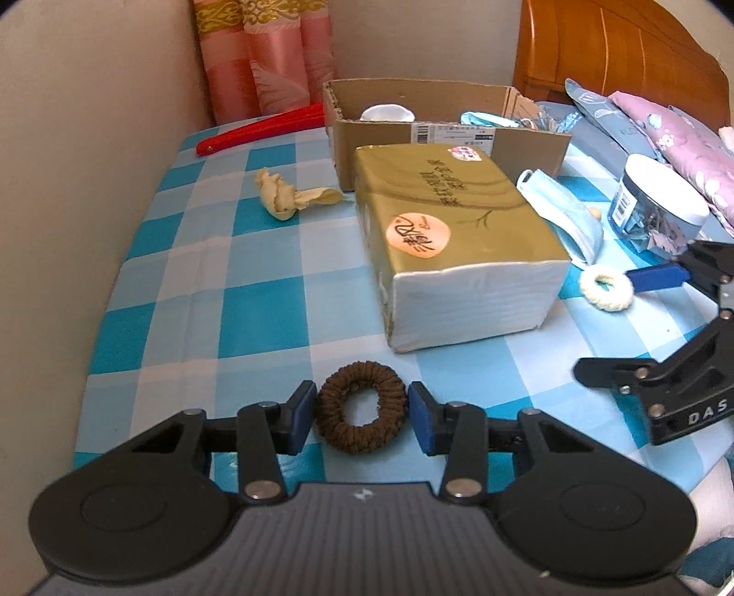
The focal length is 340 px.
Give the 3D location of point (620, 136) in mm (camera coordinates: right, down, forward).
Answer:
(763, -510, 702)

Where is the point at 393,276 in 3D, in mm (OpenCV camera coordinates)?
(13, -14, 145)

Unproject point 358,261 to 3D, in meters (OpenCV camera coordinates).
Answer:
(-0.003, -0.032, 0.234)

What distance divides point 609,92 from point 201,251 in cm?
147.0

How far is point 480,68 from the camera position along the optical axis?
977mm

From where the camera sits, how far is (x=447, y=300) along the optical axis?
0.157m

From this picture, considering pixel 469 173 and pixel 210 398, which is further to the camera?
pixel 469 173

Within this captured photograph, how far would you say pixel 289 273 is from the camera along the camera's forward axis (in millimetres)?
229

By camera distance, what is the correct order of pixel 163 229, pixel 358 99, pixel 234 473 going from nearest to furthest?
pixel 234 473
pixel 163 229
pixel 358 99

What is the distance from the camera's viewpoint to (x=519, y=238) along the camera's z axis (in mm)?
155

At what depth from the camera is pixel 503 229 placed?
15.8cm

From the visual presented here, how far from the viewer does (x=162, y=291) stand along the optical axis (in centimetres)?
22.3

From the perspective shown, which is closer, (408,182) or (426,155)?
(408,182)

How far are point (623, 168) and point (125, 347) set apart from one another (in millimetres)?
1005

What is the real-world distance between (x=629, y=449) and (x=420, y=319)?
0.482 feet

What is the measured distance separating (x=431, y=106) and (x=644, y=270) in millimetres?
292

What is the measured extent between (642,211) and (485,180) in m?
0.178

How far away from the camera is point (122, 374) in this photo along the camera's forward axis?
17.9cm

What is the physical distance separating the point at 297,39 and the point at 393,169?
0.423 m

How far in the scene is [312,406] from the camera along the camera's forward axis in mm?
138

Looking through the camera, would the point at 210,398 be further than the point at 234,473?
Yes

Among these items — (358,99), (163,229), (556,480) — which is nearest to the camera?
(556,480)

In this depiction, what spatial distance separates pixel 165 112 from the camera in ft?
1.109
